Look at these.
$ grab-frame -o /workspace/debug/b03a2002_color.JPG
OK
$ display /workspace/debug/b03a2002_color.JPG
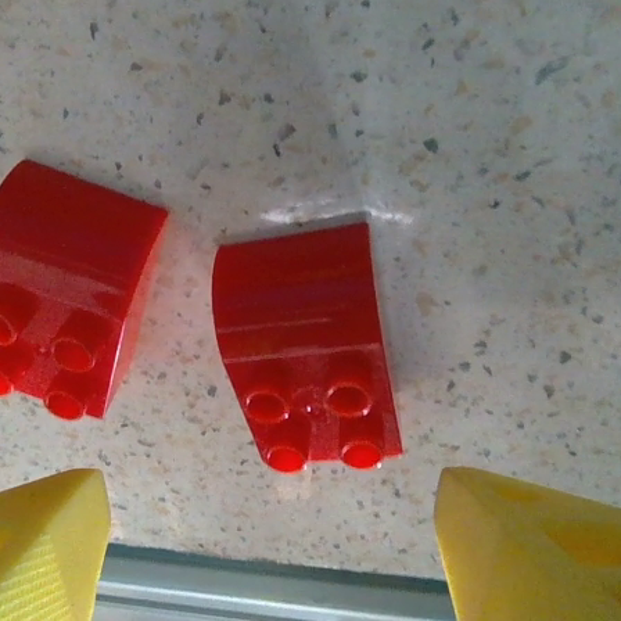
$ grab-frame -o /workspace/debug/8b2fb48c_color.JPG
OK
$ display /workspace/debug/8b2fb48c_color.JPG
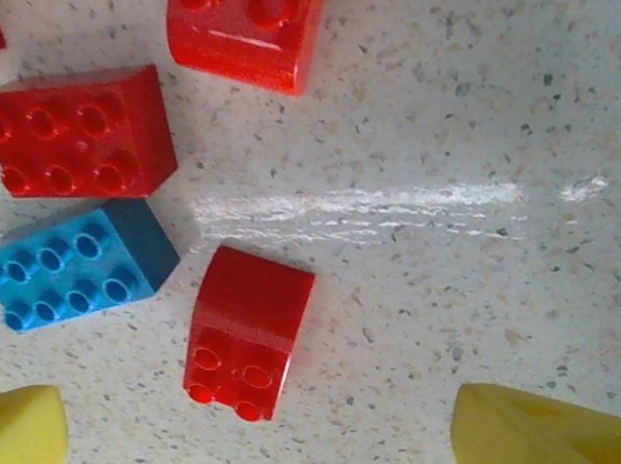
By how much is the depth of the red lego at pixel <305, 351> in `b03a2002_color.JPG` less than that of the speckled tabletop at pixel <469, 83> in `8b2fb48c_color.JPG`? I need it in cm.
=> 2.4
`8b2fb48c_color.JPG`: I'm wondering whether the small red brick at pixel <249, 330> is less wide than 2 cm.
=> No.
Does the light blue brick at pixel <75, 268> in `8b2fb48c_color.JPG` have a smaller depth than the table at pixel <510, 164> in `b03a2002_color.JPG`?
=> No.
